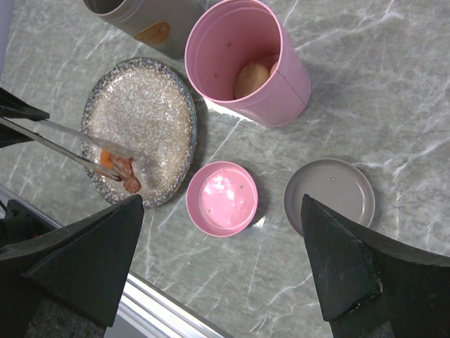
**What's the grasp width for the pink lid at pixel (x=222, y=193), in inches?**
4.4in

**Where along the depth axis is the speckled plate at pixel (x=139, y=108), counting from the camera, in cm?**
50.6cm

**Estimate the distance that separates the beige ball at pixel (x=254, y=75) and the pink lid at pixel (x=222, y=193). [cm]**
18.1cm

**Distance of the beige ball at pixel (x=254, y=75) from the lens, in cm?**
37.6cm

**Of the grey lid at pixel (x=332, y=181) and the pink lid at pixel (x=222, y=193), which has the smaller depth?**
the grey lid

